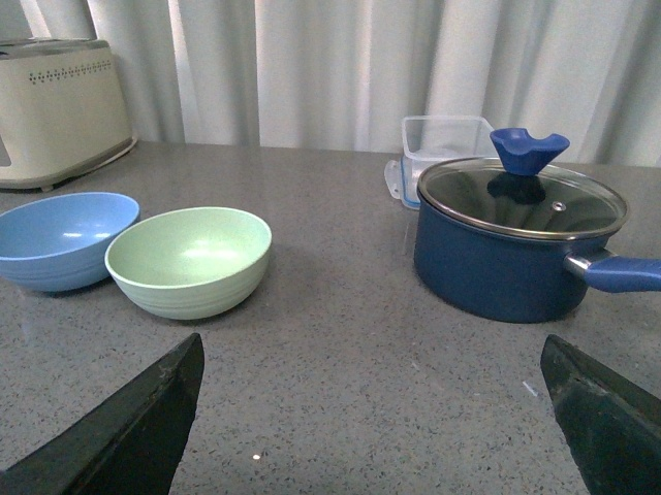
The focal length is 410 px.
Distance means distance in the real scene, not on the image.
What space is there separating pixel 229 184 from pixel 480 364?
17.85 inches

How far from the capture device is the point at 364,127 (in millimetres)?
752

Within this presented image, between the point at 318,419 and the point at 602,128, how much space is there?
2.394 feet

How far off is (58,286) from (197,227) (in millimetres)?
131

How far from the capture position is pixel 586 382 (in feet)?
0.28

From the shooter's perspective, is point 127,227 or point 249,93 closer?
point 127,227

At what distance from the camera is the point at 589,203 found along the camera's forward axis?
1.109 ft

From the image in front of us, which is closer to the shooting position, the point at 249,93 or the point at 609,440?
the point at 609,440

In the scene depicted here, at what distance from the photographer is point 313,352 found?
31.9 centimetres

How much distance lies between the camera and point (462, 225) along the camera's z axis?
1.057 ft

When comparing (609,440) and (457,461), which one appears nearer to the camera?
(609,440)

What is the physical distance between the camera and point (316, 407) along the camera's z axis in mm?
274

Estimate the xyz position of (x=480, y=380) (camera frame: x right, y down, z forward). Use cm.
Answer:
(10.8, 9.2, 29.6)

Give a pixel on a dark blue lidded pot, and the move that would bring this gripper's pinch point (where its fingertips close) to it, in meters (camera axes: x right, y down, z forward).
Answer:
(515, 241), offset (0.130, -0.031, 0.205)

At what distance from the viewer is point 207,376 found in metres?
0.30

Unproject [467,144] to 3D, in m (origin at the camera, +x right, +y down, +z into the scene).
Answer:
(0.240, -0.190, 0.723)

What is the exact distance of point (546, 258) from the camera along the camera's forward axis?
30.9 centimetres

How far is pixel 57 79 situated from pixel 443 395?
0.66m
